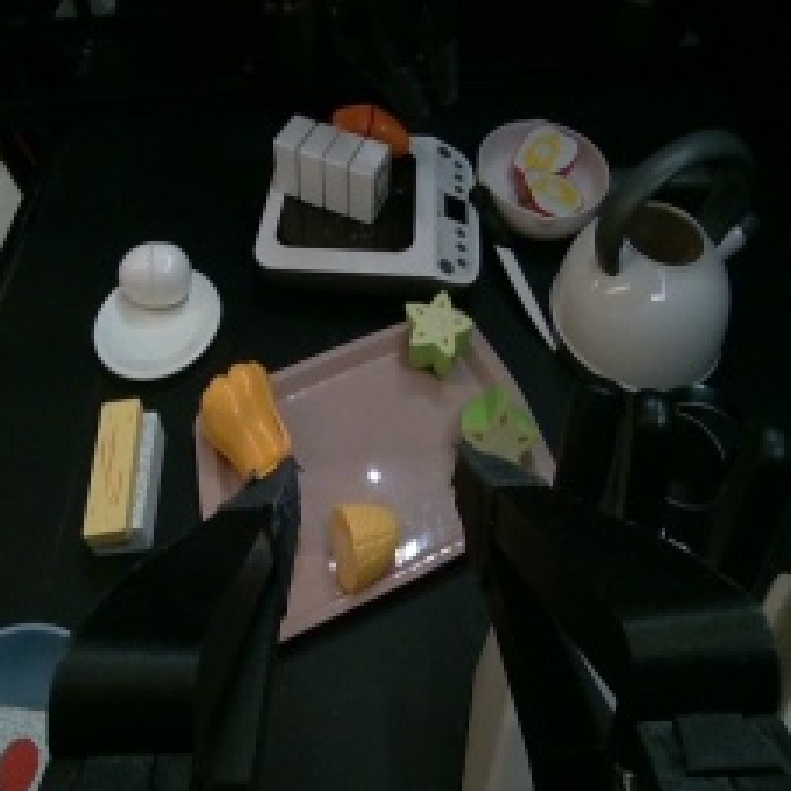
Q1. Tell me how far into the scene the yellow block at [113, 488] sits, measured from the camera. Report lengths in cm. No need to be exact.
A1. approx. 34 cm

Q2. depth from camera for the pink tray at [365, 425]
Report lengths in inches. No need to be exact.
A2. approx. 16 in

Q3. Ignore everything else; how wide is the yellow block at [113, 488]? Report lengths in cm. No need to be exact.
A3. approx. 3 cm

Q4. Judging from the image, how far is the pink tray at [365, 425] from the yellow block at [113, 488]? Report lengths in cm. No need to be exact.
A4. approx. 17 cm

